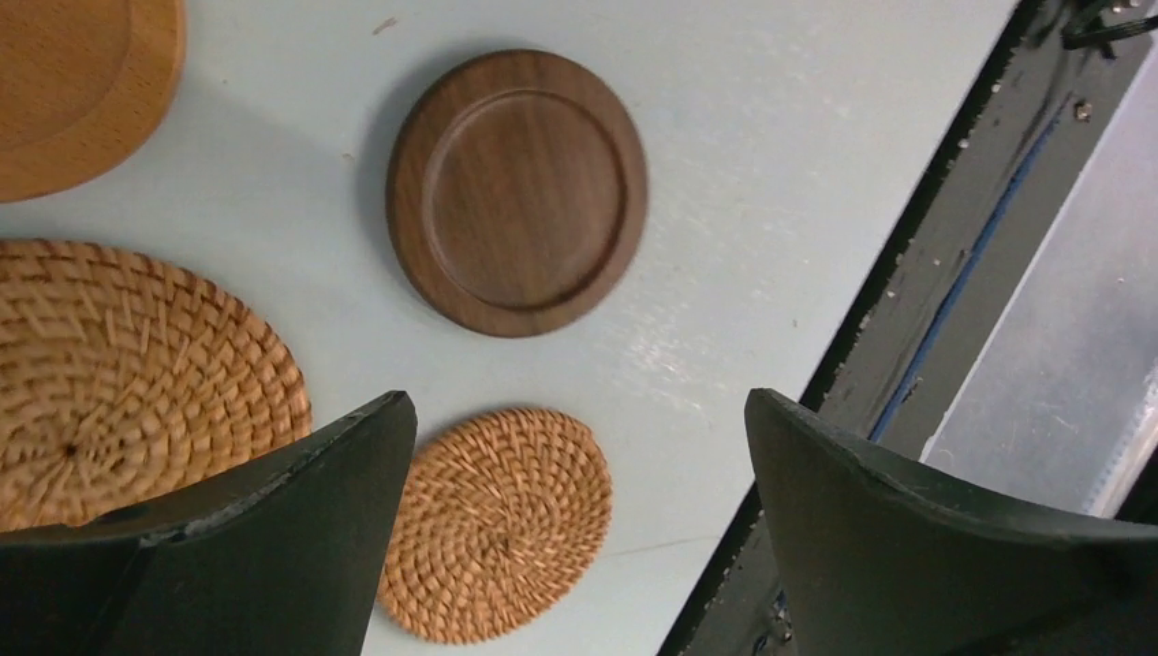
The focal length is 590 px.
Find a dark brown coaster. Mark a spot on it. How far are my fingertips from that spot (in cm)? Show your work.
Where the fingertips would meet: at (577, 404), depth: about 14.9 cm
Dark brown coaster: at (516, 181), depth: about 18.2 cm
Ahead = object depth - fingertip depth = 18.2 - 14.9 = 3.3 cm
Right of the fingertips: about -1.9 cm
Down from the fingertips: about -6.5 cm
Distance = sqrt(ahead^2 + right^2 + down^2) = sqrt(3.3^2 + (-1.9)^2 + (-6.5)^2) = 7.5 cm
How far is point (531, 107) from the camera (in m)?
0.178
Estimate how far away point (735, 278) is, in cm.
25.0
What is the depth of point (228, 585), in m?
0.073
